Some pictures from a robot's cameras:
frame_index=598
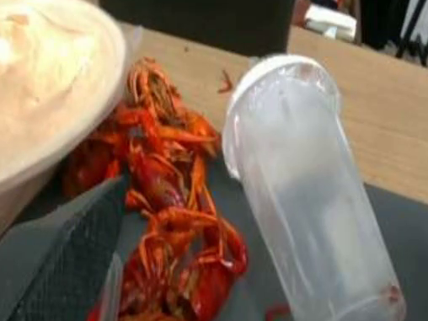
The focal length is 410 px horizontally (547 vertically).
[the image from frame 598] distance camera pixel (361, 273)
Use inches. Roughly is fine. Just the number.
8
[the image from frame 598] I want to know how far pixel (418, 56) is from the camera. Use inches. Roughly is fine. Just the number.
88
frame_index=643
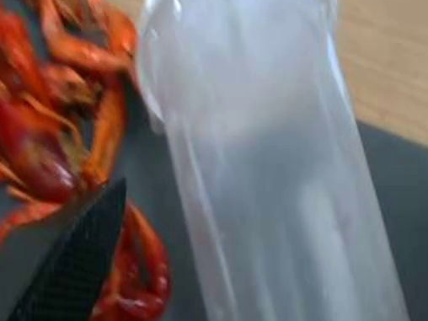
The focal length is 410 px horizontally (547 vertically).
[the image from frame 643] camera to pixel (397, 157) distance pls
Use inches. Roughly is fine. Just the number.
9
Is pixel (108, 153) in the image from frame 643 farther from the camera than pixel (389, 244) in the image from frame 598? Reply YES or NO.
NO
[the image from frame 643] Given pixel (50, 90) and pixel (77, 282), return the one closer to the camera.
pixel (77, 282)
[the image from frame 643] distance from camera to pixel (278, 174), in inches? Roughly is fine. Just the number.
5
